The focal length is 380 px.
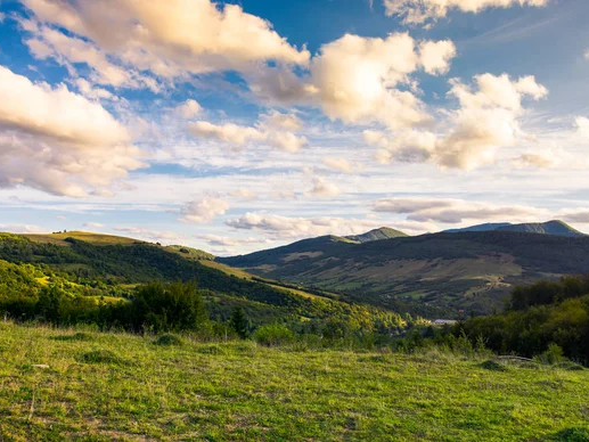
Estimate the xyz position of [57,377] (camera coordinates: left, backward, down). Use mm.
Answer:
(7310, -11671, 4846)

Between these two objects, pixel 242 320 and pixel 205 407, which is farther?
pixel 242 320

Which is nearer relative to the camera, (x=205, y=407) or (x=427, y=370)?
(x=205, y=407)

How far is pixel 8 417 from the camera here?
27.2 feet

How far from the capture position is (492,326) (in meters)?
54.3

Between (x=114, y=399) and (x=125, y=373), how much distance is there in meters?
2.99

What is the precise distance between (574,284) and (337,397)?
86.7 metres

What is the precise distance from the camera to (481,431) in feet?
32.0

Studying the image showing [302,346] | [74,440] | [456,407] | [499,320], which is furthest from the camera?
[499,320]

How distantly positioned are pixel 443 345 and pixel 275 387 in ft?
60.4

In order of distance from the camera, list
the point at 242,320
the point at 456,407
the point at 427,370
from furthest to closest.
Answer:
the point at 242,320, the point at 427,370, the point at 456,407

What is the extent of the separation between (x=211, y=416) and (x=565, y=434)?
9235 millimetres

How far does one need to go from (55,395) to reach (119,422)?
8.49 ft

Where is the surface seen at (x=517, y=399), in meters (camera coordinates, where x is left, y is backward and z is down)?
(-7.95, -13.27, 6.36)

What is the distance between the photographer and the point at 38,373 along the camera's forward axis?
39.1 feet

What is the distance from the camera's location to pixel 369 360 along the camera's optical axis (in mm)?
19576

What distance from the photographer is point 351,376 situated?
50.6 feet

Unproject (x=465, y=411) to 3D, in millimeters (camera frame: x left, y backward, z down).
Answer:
(-5177, -11306, 5786)

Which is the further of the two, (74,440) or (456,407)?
(456,407)

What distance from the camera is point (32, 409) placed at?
856 centimetres

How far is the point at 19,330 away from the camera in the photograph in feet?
65.3

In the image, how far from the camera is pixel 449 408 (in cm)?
1162

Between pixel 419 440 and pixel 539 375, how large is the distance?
1308cm
